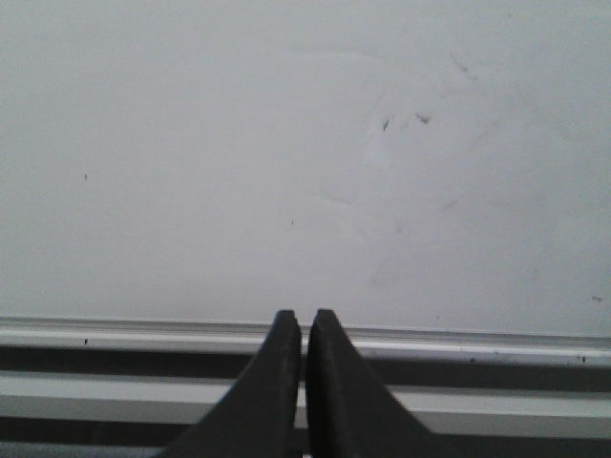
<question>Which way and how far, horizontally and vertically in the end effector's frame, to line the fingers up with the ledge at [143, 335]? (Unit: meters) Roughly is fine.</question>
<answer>left by 0.09 meters, then down by 0.09 meters</answer>
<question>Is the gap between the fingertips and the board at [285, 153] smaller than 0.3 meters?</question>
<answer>yes</answer>
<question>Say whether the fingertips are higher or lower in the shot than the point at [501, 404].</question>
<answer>higher</answer>
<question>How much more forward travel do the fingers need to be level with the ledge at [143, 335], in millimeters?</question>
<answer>135 millimeters</answer>
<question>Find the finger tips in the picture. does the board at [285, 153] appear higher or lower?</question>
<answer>higher</answer>
